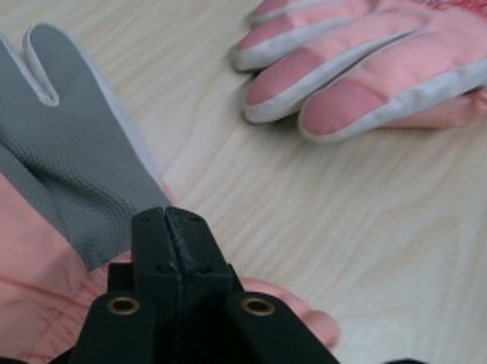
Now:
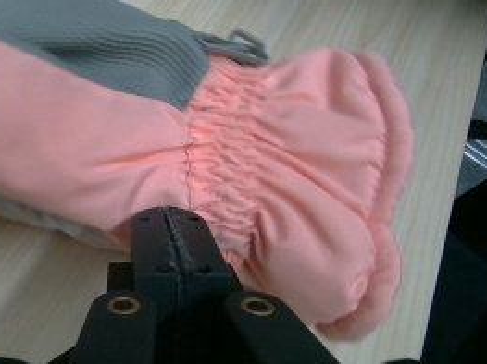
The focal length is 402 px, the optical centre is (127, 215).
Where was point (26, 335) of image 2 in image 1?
out of view
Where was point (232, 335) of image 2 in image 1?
on the gripper
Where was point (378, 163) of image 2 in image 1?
out of view
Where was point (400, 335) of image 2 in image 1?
out of view
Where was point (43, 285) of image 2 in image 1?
out of view
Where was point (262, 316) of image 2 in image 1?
on the gripper
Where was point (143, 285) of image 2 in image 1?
on the gripper
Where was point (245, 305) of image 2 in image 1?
on the gripper
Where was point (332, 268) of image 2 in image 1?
out of view
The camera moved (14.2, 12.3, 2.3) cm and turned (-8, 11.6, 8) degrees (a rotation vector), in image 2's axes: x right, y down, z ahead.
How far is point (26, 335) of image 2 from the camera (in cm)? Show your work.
In image 1: out of view, so can't triangulate
Estimated depth ≈ 11.9 cm
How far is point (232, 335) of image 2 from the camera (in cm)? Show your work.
In image 1: it moves with the camera, so can't triangulate
Estimated depth ≈ 6.8 cm
